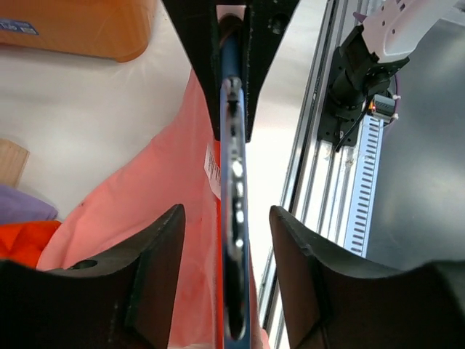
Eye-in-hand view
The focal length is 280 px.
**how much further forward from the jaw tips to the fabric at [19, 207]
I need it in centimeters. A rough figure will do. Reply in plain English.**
Along the tool axis, the fabric at [19, 207] sits beyond the tool tip by 14 cm.

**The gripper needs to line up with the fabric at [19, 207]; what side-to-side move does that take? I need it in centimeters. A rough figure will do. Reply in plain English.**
The side offset from the fingertips to the fabric at [19, 207] works out to 30 cm left.

